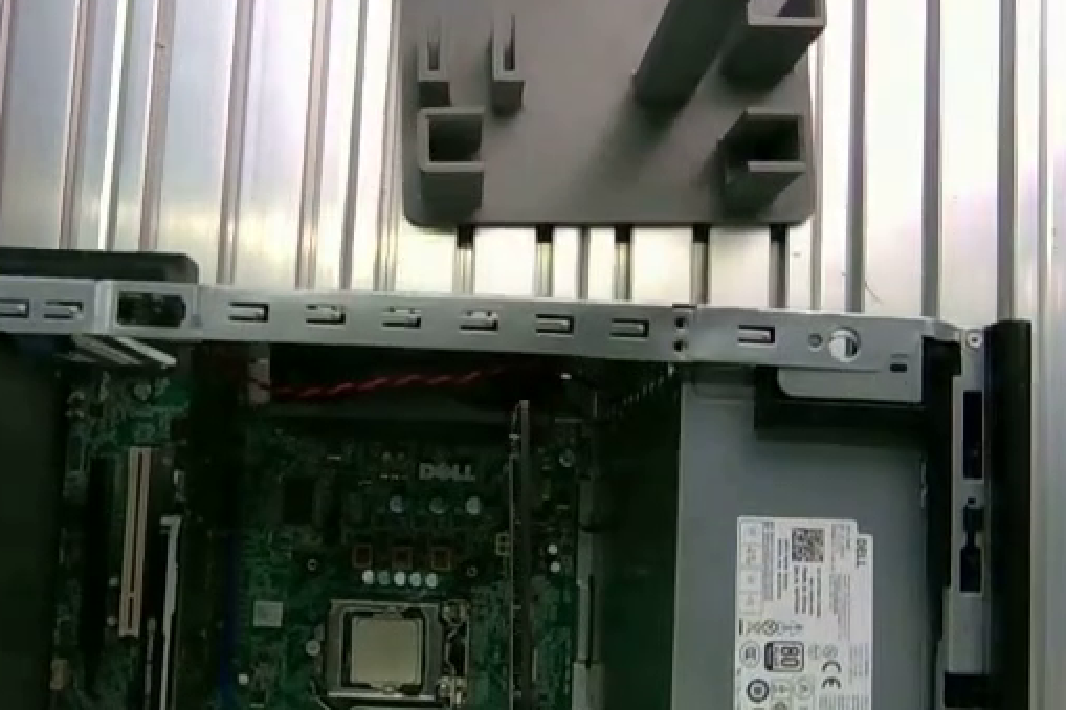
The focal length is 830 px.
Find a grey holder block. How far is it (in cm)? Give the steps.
Pixel: (451, 135)
Edges: (451, 107), (451, 214)
Size in pixels = 214 - 107 = 107 px
Actual size ≈ 4.9 cm
Depth = focal length × actual size / size in pixels = 830 × 4.9 / 107 = 38.0 cm
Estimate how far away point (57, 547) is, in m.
0.386
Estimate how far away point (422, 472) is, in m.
0.394
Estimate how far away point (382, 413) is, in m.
0.395
